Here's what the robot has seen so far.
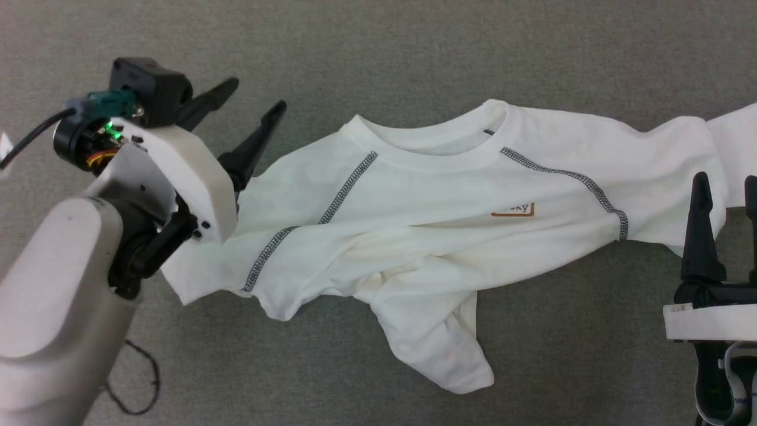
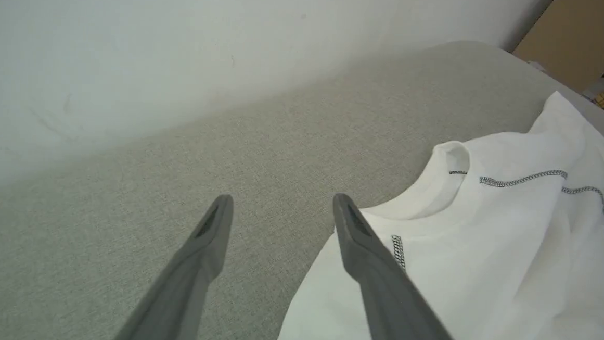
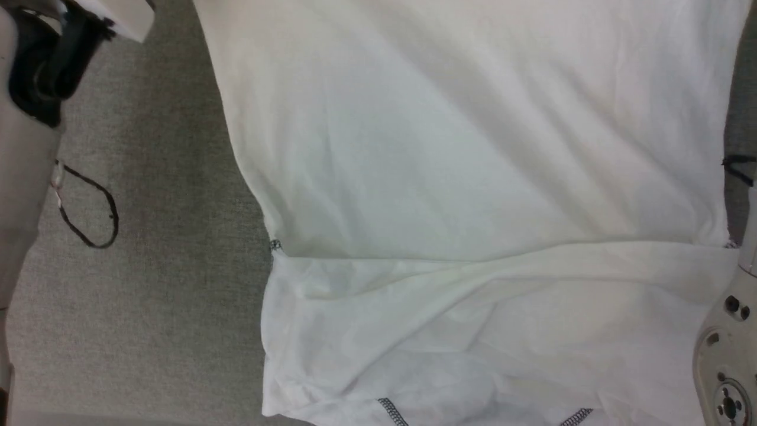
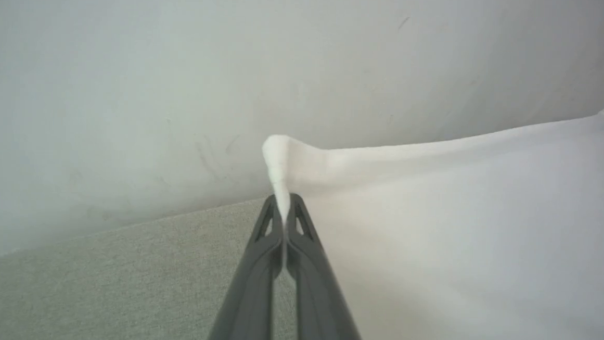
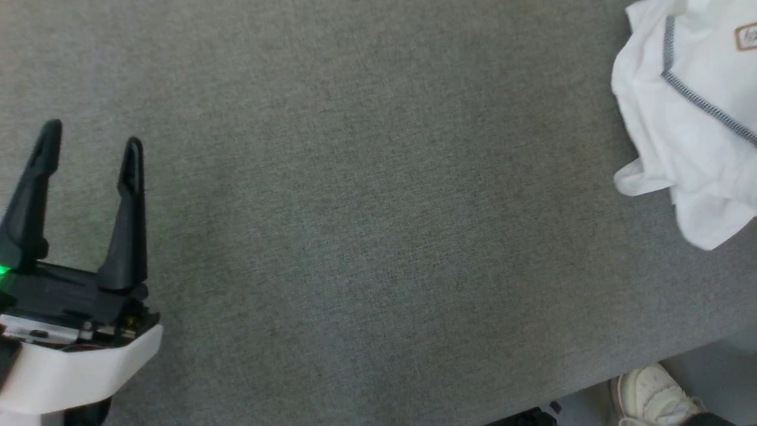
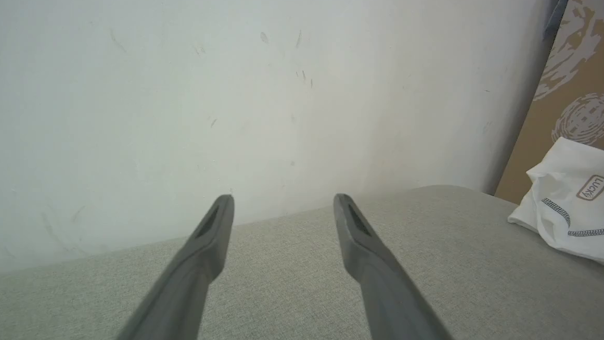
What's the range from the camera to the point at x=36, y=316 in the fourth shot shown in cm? 17.6
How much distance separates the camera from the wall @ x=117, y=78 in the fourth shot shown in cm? 21.2
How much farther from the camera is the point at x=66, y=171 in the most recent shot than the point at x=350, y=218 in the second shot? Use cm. 21.8
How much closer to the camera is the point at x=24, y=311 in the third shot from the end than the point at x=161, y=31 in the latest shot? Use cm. 13.2
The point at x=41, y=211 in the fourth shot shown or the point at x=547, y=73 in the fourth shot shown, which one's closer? point at x=41, y=211 in the fourth shot shown
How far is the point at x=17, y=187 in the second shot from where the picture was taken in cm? 22.1
